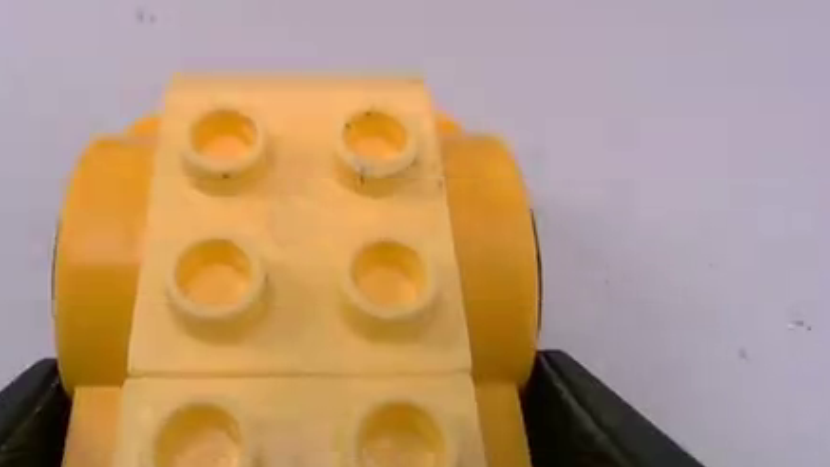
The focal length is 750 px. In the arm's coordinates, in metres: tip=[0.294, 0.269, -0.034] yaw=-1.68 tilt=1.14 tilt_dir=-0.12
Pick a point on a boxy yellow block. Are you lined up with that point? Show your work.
Boxy yellow block: at (299, 255)
Going straight down, the gripper lands at: (309, 399)
Gap right in the image ≈ -0.001 m
Gap up in the image ≈ 0.002 m
Image right, in the arm's axes = (cos(yaw), sin(yaw)) = (cos(-1.68), sin(-1.68)) = (-0.109, -0.994)
Image up, in the arm's axes = (-sin(yaw), cos(yaw)) = (0.994, -0.109)
Move = gap right × image right + gap up × image up = -0.001 × (-0.109, -0.994) + 0.002 × (0.994, -0.109) = (0.002, 0.001) m
Target = tip + move = (0.294, 0.269) + (0.002, 0.001) = (0.296, 0.270) m
Distance to move = √(0.002² + 0.001²) = 0.002 m
Lined up (within 0.02 m)? 0.002 < 0.02, so yes
